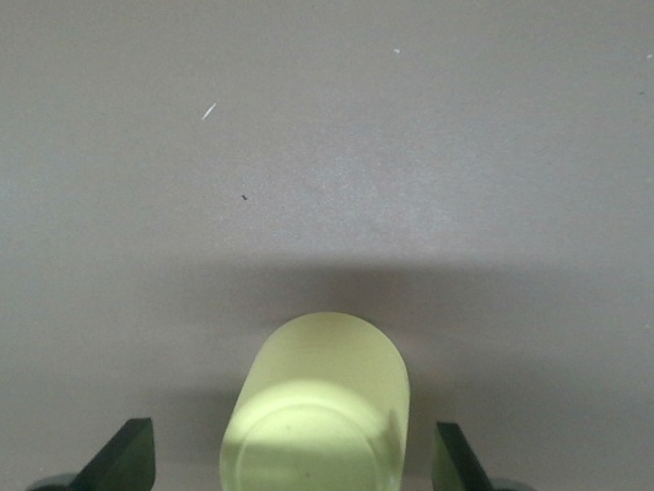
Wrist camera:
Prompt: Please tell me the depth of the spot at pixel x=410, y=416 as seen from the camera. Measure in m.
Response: 0.218

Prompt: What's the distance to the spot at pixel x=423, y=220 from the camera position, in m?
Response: 0.217

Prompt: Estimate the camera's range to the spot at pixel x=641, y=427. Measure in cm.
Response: 20.7

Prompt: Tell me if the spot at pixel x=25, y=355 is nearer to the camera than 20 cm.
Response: no

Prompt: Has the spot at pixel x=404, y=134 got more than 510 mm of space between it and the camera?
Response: no

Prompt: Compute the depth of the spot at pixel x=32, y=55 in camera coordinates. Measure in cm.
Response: 23.5

